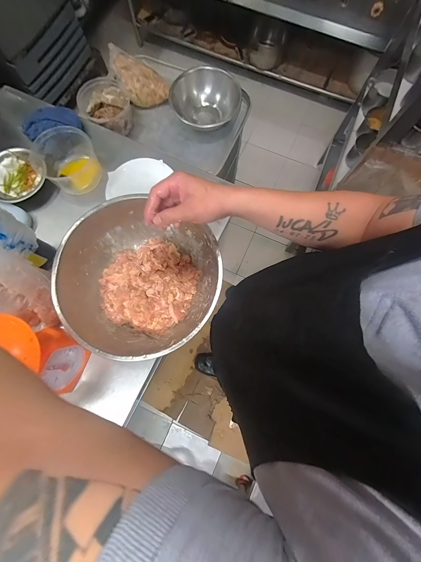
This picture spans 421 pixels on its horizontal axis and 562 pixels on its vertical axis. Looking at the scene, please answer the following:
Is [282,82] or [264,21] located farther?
[282,82]

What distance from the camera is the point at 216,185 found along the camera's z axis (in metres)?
0.34

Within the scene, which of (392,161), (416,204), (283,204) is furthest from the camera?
(392,161)

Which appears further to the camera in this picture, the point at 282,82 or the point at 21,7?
the point at 282,82

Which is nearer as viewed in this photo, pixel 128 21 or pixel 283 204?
pixel 283 204

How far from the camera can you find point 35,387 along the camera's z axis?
0.19 metres

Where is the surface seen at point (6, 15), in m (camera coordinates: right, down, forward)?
(-0.982, -1.278, 1.148)

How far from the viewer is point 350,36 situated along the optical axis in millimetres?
1232

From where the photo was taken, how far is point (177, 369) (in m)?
1.33

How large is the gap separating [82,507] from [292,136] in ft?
6.70

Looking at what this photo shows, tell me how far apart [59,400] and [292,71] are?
2.10 m

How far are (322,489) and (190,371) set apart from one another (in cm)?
128.5

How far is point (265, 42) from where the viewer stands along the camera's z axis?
1.56 m

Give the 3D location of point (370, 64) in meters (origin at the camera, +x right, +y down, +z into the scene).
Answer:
(1.086, -1.463, 1.612)

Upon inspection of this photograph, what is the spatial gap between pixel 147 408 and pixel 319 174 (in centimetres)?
183.9

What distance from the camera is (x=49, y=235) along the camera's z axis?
0.65 m

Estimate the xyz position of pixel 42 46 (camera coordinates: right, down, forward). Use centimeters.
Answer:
(-92.1, -128.6, 130.6)

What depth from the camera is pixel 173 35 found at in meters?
1.65

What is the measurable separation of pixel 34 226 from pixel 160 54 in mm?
1978

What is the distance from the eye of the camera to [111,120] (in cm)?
68.5

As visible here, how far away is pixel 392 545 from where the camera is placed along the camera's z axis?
0.322ft

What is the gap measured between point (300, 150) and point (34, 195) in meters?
1.56

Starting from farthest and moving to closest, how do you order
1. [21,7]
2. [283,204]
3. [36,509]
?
[21,7] > [283,204] > [36,509]
